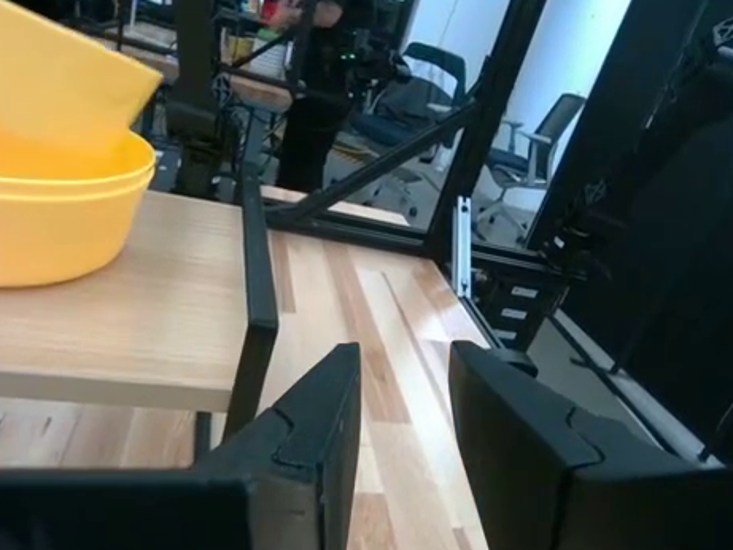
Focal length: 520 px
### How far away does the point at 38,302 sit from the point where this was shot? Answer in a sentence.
I'd say 20.6 centimeters.

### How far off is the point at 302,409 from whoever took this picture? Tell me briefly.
About 7.3 centimeters from the camera.

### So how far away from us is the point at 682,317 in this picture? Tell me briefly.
About 229.3 centimeters.

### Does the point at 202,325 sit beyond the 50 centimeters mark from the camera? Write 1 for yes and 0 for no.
0

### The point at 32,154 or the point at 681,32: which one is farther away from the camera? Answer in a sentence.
The point at 681,32 is the more distant one.

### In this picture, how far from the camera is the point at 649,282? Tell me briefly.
Roughly 247.7 centimeters.

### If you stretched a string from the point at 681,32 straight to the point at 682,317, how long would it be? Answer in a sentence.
My estimate is 128.5 centimeters.

